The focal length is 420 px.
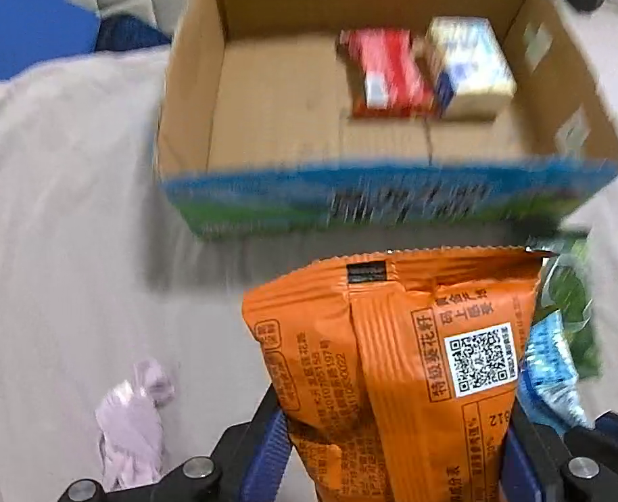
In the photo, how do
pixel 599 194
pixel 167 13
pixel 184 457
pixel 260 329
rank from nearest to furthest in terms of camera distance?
pixel 260 329 → pixel 184 457 → pixel 599 194 → pixel 167 13

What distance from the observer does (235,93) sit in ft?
1.37

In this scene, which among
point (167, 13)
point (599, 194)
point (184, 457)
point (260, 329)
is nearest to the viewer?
point (260, 329)

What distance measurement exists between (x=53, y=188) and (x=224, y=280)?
0.23 m

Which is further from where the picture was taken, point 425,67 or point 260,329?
point 425,67

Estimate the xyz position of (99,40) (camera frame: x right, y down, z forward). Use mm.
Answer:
(-507, -475, 782)

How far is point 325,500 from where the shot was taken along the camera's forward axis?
94 millimetres

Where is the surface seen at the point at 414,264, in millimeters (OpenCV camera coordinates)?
(22, 3, 87)

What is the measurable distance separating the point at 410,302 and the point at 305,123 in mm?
348

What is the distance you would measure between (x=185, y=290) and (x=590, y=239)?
394 mm

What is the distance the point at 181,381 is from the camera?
1.028 ft

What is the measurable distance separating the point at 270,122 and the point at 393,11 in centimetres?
20.9

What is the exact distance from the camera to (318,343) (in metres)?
0.09

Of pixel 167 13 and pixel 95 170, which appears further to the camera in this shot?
pixel 167 13

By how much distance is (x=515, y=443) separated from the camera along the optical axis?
78mm

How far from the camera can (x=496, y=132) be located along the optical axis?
1.309 feet

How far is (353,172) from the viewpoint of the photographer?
0.25 m

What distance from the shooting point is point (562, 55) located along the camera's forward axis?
312mm

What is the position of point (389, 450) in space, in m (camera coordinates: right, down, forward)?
(0.017, 0.045, 0.084)

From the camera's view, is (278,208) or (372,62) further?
(372,62)

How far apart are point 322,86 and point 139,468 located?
40.3cm

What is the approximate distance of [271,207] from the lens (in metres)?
0.30

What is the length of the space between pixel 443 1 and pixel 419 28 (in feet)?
0.17
